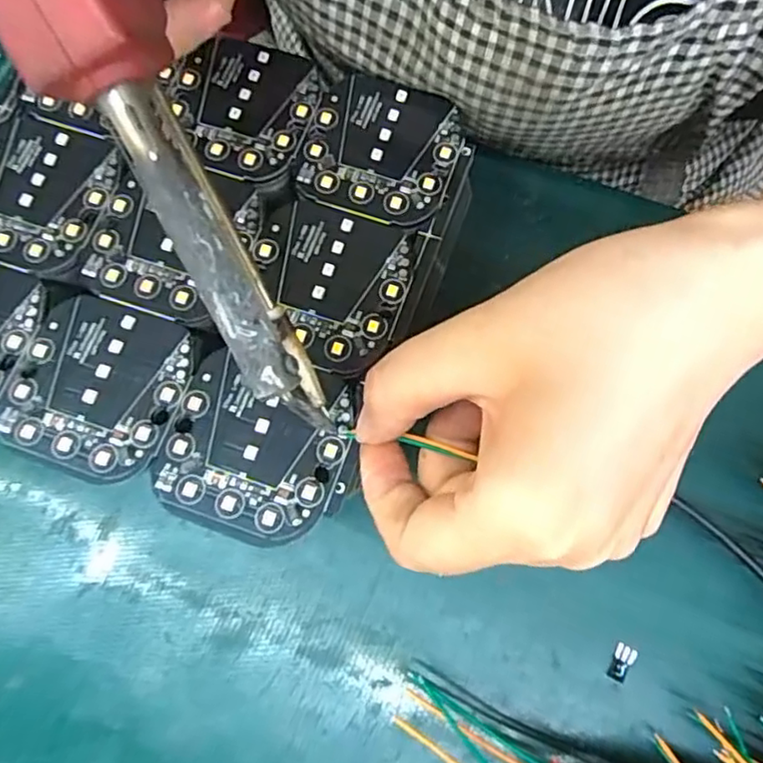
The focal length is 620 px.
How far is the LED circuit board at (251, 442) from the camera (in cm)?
18.8
